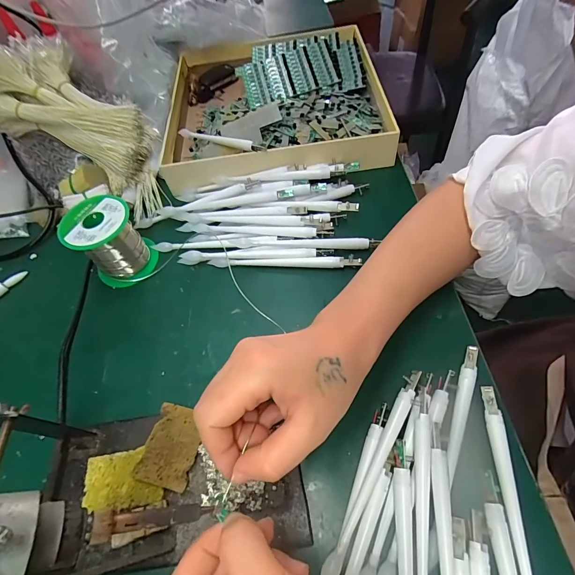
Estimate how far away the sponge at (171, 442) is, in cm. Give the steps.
Opposite edges: (183, 406), (158, 486)
Actual size ≈ 6.5 cm
Size in pixels = √((183 - 158)² + (486 - 406)²) = 84 px
Focal length ≈ 340 px
Depth = focal length · actual size / size in pixels = 340 · 6.5 / 84 = 26.3 cm
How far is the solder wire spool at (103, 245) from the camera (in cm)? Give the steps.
Opposite edges: (81, 201), (133, 284)
Actual size ≈ 10.1 cm
Size in pixels = √((133 - 81)² + (284 - 201)²) = 98 px
Depth = focal length · actual size / size in pixels = 340 · 10.1 / 98 = 35.0 cm
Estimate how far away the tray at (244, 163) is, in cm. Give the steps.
Opposite edges: (160, 160), (399, 127)
Actual size ≈ 33.2 cm
Size in pixels = √((399 - 160)² + (160 - 127)²) = 241 px
Depth = focal length · actual size / size in pixels = 340 · 33.2 / 241 = 46.8 cm
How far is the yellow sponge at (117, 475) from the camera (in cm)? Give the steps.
Opposite edges: (83, 490), (164, 491)
Actual size ≈ 6.0 cm
Size in pixels = √((164 - 83)² + (491 - 490)²) = 81 px
Depth = focal length · actual size / size in pixels = 340 · 6.0 / 81 = 25.2 cm
